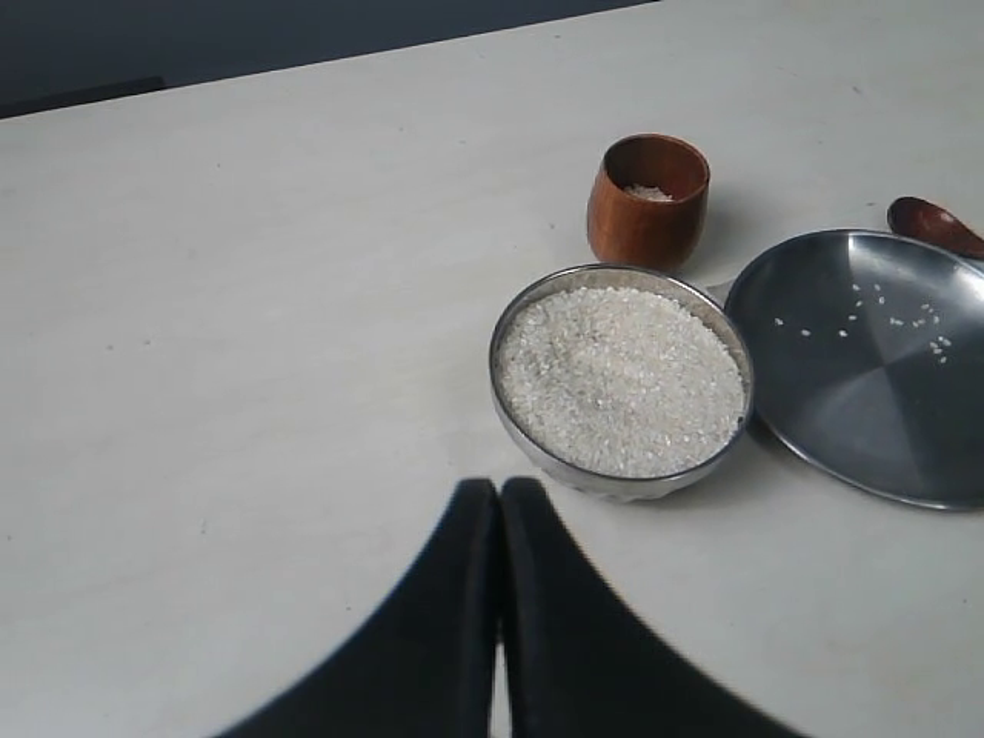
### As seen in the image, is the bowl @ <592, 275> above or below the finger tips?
In the image, the bowl @ <592, 275> is above the finger tips.

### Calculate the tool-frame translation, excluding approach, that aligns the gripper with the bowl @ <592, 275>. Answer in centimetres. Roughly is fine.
It's 6 cm right and 5 cm down in the gripper's frame.

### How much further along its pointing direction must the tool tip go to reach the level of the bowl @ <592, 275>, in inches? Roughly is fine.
Still 13 in.

